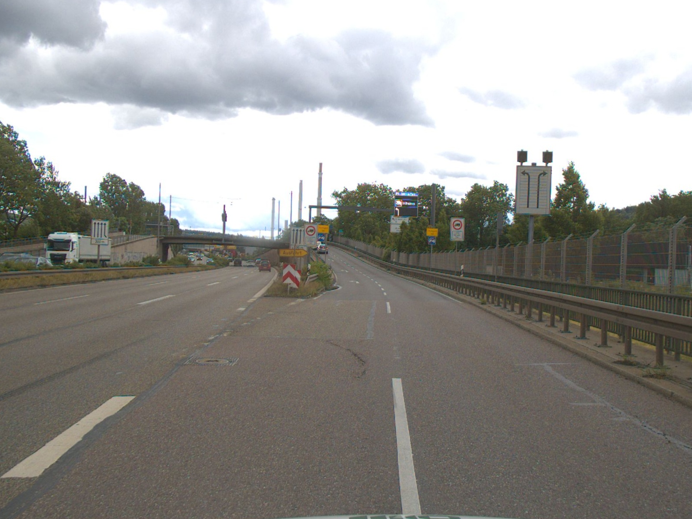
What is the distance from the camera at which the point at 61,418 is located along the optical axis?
265 inches

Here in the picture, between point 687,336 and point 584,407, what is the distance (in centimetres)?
269

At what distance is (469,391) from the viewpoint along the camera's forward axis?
332 inches

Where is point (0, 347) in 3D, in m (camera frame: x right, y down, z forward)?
(-5.89, 1.42, 12.17)

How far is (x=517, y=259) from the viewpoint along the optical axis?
26884 millimetres

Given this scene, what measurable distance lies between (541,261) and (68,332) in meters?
14.4

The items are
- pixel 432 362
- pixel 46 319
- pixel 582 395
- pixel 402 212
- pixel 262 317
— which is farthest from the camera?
pixel 402 212

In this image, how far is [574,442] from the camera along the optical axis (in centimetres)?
611

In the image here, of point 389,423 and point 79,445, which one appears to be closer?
point 79,445

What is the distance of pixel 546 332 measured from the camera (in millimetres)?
15228

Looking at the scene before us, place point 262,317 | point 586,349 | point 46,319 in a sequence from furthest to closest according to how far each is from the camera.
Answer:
point 262,317
point 46,319
point 586,349

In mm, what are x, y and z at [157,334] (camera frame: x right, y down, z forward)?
(-3782, 1444, 14233)

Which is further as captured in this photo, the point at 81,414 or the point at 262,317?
the point at 262,317

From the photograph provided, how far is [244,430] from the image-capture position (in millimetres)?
6387

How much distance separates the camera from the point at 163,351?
11.7 metres

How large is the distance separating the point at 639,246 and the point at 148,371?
9746 millimetres

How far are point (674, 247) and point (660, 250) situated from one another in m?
0.68

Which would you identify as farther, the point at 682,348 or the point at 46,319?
the point at 46,319

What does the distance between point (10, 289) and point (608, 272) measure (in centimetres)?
2517

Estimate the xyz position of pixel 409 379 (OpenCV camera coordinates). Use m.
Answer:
(0.83, 1.49, 9.20)

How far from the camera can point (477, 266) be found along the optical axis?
37.2 m

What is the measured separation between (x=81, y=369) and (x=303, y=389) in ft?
11.3

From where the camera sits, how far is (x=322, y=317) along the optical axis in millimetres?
19408
